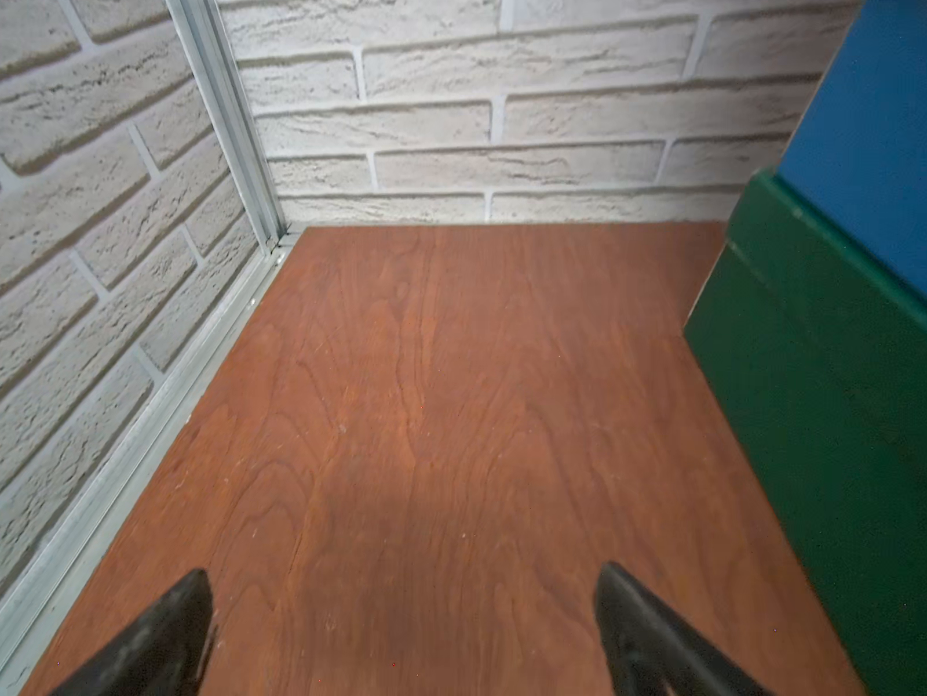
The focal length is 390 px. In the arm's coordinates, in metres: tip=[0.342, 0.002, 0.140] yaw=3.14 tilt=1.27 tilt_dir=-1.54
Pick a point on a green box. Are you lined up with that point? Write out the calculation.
Green box: pixel (835, 421)
Going straight down, the gripper lands at: (439, 675)
Error right in the picture ≈ 0.197 m
Error up in the picture ≈ 0.077 m
Picture right, in the arm's axes = (cos(yaw), sin(yaw)) = (cos(3.14), sin(3.14)) = (-1.000, 0.002)
Picture up, in the arm's axes = (-sin(yaw), cos(yaw)) = (-0.002, -1.000)
Move = error right × picture right + error up × picture up = 0.197 × (-1.000, 0.002) + 0.077 × (-0.002, -1.000) = (-0.197, -0.077) m
Goal = tip + move = (0.342, 0.002) + (-0.197, -0.077) = (0.145, -0.075) m
Distance to move = √((-0.197)² + (-0.077)²) = 0.212 m
Lined up (within 0.02 m)? 0.212 ≥ 0.02, so no
